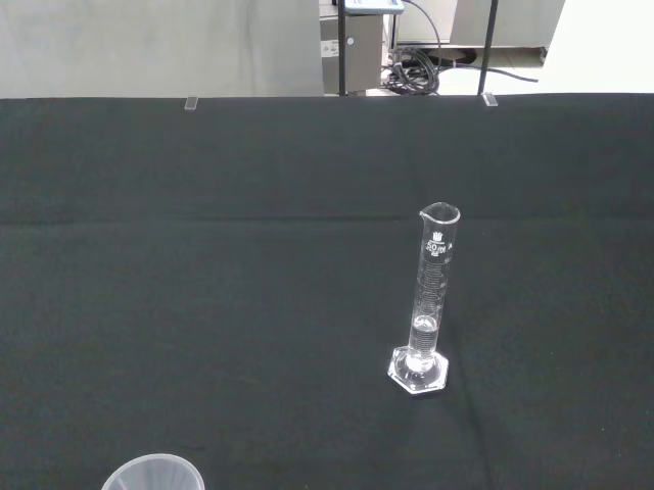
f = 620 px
In this image, the depth of the spot at pixel (410, 93) is roughly 2.59 m.
The scene depth at the cylinder located at (427, 303) is 0.55 m.
Checking the spot at pixel (100, 460) against the spot at pixel (127, 70), the farther from the camera turns out to be the spot at pixel (127, 70).
Of the spot at pixel (140, 37) and the spot at pixel (1, 323), the one with the larger depth is the spot at pixel (140, 37).
The 3D distance between the cylinder located at (427, 303) and the spot at pixel (127, 70) comes to 1.88 m.
Between the spot at pixel (316, 58) and the spot at pixel (527, 41), the one that comes first in depth is the spot at pixel (316, 58).
distance from the spot at pixel (316, 58) to the spot at pixel (140, 37) is roughly 0.60 m
